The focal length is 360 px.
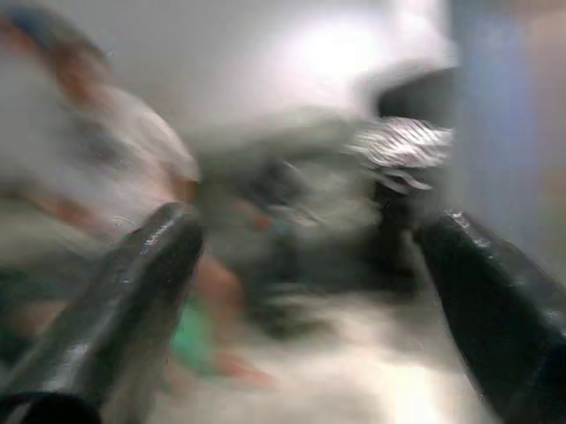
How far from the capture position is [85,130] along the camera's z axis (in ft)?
3.196

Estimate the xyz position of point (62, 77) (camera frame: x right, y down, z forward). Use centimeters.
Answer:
(-58.5, -34.7, 95.0)

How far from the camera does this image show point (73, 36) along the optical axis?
0.954 meters

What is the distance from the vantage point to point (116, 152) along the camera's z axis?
38.72 inches

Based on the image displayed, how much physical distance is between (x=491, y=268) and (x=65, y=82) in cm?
113.3

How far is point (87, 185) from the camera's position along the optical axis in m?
0.986

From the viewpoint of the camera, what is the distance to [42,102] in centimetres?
96.3

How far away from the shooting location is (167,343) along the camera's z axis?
3.17 inches

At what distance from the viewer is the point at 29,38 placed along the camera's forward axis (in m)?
0.929

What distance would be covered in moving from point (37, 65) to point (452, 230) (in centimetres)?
116.8

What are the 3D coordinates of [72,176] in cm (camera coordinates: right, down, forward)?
(-57.9, -8.7, 98.2)

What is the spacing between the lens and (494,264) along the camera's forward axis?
0.237 ft

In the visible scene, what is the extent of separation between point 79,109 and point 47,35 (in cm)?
19.2

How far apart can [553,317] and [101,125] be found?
1.086m

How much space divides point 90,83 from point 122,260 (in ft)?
3.507

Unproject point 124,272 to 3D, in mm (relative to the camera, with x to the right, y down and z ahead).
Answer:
(-30, 12, 67)

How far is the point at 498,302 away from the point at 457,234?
2.3 cm

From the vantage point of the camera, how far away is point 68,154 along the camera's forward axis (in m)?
0.980
